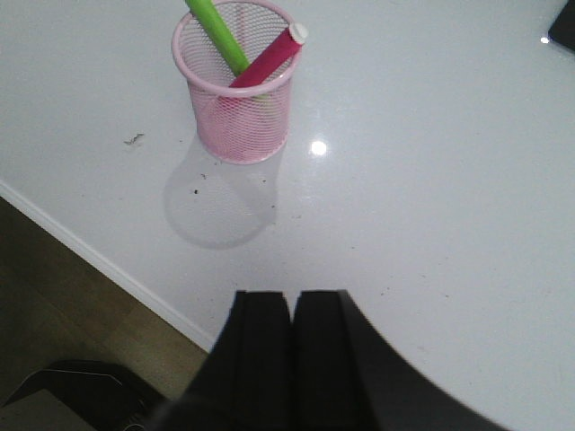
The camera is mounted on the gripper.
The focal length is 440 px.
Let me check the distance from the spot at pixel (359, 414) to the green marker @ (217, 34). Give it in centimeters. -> 29.5 cm
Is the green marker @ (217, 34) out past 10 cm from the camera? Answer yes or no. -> yes
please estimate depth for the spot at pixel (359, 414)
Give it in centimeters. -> 7.7 cm
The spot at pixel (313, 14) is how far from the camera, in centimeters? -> 45.8 cm
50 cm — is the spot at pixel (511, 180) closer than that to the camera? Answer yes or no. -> yes
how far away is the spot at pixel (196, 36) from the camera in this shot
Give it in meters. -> 0.324 m
